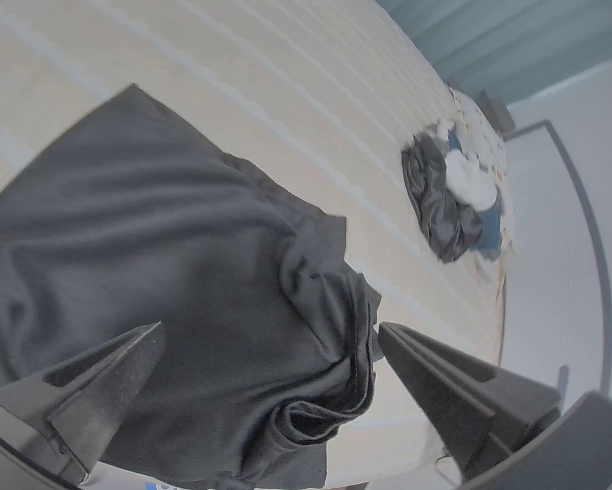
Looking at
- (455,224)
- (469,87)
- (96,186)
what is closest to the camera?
(96,186)

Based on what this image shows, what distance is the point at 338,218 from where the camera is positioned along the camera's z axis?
8.82 inches

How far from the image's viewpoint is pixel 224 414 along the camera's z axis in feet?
0.405

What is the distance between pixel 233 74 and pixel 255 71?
2.9cm

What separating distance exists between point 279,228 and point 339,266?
0.068 metres

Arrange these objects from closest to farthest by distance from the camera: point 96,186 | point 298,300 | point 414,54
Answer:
point 96,186 → point 298,300 → point 414,54

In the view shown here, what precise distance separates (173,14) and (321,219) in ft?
0.856

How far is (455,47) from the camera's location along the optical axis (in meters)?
0.956

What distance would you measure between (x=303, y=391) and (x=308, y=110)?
10.64 inches

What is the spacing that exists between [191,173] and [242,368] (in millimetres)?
129

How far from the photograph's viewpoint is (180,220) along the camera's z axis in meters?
0.125

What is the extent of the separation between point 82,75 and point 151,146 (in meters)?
0.091

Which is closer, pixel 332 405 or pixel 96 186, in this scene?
pixel 96 186

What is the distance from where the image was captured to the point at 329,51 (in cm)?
29.6

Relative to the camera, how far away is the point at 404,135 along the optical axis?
15.53 inches

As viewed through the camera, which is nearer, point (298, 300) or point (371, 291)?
point (298, 300)

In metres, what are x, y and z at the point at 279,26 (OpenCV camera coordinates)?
(-0.025, -0.296, 0.234)

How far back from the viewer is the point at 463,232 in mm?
364

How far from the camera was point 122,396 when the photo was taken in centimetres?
5.6

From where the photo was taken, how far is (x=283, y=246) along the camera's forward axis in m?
0.171

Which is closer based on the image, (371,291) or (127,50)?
(127,50)

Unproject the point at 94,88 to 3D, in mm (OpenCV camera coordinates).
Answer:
(-150, -110, 100)

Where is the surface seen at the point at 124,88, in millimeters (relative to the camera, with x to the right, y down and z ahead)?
(-133, -115, 116)
